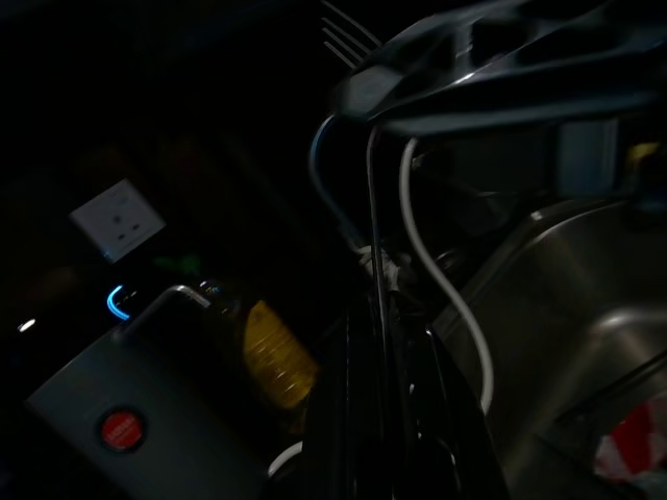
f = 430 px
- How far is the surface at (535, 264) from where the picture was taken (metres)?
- Approximately 0.618 m
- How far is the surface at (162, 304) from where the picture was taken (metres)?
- Approximately 0.391 m
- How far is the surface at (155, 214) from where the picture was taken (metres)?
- Approximately 0.545 m
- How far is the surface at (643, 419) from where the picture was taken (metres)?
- Approximately 0.448 m
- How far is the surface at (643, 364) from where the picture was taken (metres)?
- Approximately 0.549 m
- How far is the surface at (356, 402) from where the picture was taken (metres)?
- Approximately 0.070 m
